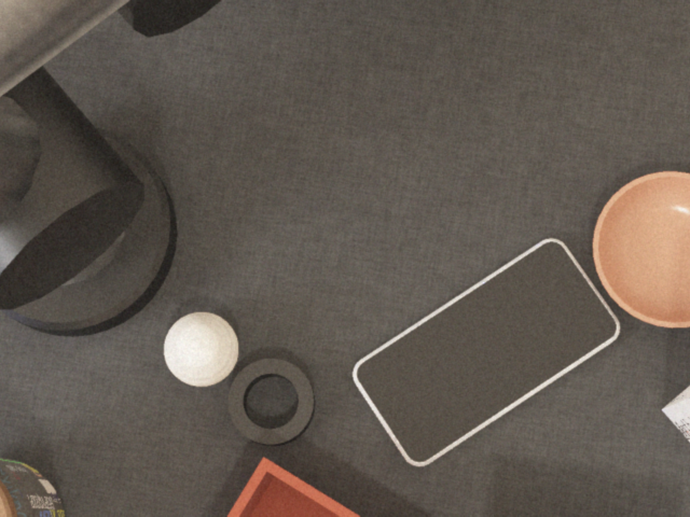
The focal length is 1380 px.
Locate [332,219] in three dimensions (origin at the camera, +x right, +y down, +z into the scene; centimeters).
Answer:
(-0.7, -2.4, 83.4)

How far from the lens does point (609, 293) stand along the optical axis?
798mm

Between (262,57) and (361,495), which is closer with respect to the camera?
(361,495)

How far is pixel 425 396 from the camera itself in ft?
2.637

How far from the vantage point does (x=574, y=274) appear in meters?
0.815

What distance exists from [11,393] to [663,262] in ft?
1.292

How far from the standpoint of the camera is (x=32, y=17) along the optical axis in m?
0.579

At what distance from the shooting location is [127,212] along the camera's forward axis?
69.4cm

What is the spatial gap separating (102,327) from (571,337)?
0.274 m

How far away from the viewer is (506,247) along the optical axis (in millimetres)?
828

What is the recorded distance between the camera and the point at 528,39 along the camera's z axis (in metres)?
0.852

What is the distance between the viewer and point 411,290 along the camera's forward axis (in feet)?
2.705

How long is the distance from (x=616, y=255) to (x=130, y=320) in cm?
29.1

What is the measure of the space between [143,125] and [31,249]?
0.741 ft

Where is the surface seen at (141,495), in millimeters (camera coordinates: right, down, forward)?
(-119, 139, 806)

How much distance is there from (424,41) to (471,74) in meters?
0.036

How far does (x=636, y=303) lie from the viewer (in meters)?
0.808

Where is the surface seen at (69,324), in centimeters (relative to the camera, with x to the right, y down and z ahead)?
(-15.8, 3.8, 79.3)

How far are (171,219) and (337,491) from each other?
0.612ft
